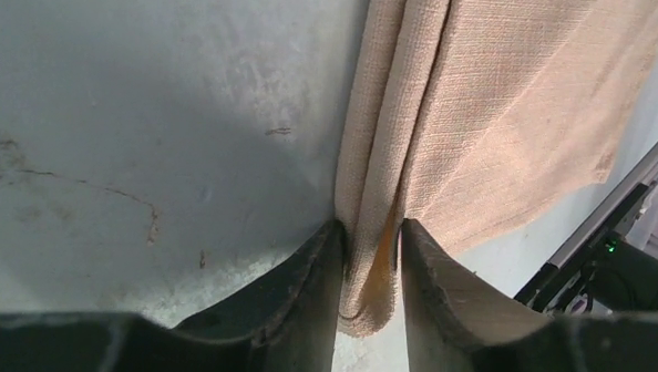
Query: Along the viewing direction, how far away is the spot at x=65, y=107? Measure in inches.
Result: 3.3in
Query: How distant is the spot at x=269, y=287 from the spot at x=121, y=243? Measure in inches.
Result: 1.4in
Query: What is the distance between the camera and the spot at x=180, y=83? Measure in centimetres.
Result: 9.5cm
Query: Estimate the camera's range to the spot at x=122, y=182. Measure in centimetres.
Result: 9.8cm
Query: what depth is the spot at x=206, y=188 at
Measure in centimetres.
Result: 11.2cm
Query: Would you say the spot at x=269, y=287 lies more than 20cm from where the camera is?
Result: No
